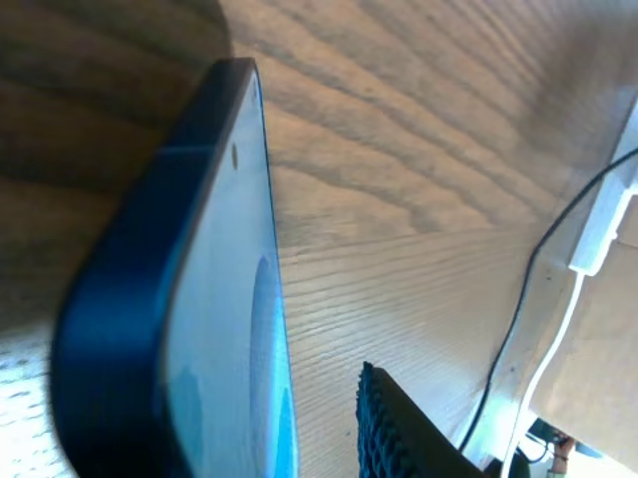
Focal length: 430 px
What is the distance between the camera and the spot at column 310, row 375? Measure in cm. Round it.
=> About 16 centimetres.
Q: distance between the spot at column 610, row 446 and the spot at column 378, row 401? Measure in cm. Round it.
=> Roughly 98 centimetres.
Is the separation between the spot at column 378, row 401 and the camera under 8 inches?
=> Yes
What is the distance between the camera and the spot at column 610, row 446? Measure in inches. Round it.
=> I'd say 32 inches.
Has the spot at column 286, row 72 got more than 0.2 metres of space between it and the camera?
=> No
